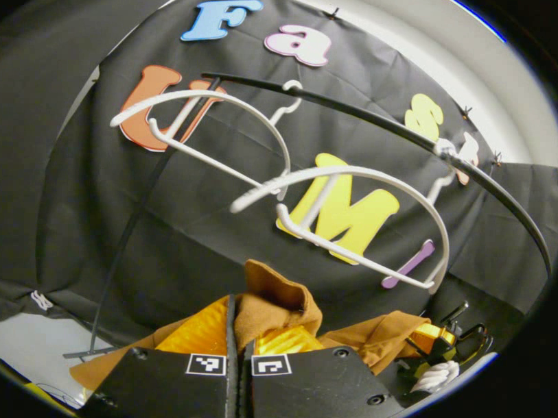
Prompt: Let me know the depth of the spot at 335,66. Tell me briefly.
Response: Close to 555 millimetres.

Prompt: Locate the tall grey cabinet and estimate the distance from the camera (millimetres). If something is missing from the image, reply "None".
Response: None

Prompt: please estimate depth for the thin black rail at pixel 355,112
Tell me briefly. If something is missing from the image, reply "None".
Response: About 232 millimetres from the camera.

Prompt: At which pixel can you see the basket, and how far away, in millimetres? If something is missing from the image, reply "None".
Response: None

